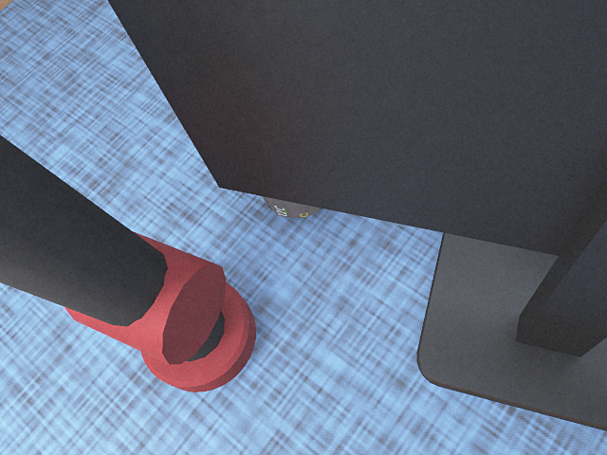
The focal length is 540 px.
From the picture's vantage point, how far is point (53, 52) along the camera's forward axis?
0.752 m

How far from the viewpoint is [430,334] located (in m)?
0.493

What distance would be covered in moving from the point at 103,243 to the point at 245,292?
10.07 inches

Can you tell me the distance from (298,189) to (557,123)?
191 mm

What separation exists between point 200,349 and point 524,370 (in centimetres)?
28.3

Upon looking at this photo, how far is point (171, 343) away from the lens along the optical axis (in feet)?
1.267

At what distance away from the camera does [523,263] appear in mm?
508

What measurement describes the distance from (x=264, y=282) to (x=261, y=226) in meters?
0.064

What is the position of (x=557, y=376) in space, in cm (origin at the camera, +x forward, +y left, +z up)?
(45.9, -21.9, -12.9)

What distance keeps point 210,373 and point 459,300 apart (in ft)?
0.779

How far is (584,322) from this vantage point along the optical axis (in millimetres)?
390

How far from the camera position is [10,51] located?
76.6 cm

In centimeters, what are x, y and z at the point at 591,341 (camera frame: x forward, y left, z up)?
(42.1, -22.8, -9.1)

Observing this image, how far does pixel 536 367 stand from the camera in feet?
1.526

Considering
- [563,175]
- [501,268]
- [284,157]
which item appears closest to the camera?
[563,175]

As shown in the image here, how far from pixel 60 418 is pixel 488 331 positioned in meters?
0.410

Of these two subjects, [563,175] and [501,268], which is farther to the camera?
[501,268]

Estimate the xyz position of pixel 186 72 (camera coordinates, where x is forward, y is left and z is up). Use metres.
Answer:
(0.308, 0.066, 0.087)

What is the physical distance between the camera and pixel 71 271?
11.54 inches

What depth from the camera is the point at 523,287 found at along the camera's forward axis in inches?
19.59

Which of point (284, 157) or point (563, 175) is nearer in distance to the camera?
point (563, 175)

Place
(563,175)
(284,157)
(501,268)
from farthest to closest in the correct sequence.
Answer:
(501,268) → (284,157) → (563,175)
